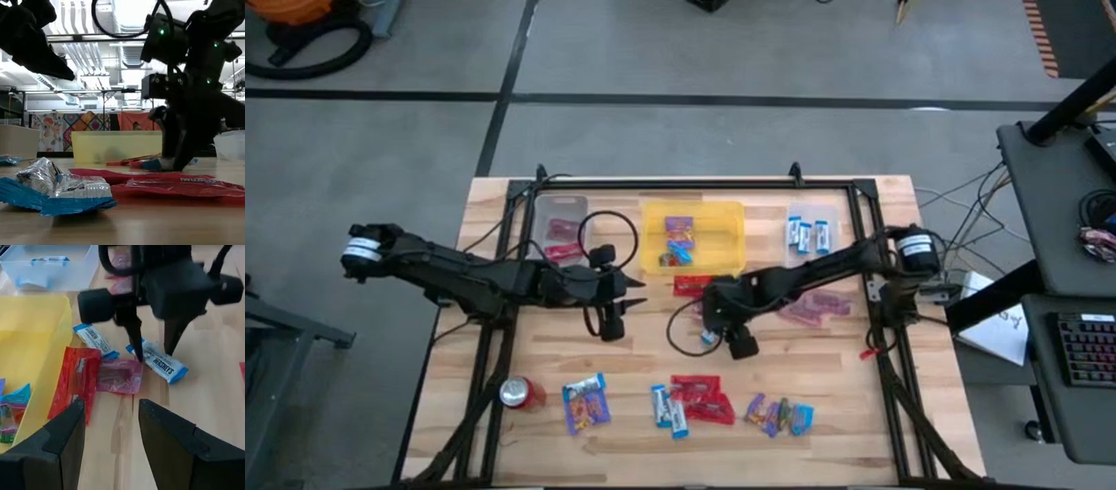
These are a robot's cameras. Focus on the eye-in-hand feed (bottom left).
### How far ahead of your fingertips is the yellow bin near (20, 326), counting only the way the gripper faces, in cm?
29.3

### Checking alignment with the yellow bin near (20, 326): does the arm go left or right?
left

